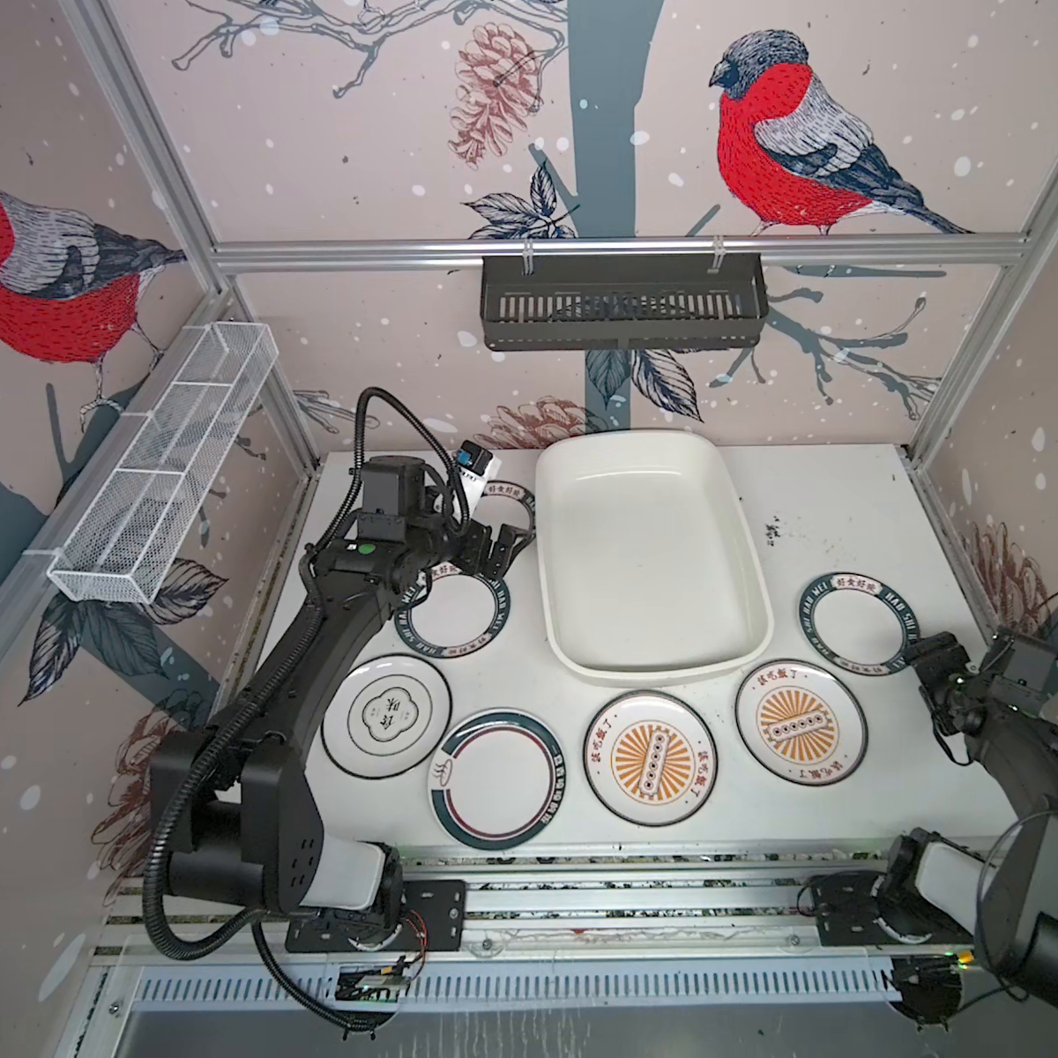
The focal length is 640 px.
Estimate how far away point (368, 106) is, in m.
0.823
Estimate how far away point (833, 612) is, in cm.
100.9
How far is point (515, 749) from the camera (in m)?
0.870
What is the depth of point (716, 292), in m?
0.957
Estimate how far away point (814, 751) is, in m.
0.866
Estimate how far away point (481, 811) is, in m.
0.821
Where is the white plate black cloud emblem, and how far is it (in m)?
(385, 716), 0.905 m
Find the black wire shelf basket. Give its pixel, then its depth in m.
(531, 302), 0.956 m
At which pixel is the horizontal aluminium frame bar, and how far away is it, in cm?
(966, 249), 94.9 cm
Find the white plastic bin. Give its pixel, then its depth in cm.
(651, 568), 105.9 cm
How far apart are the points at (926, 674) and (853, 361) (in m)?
0.574
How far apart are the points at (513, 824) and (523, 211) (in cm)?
84.2
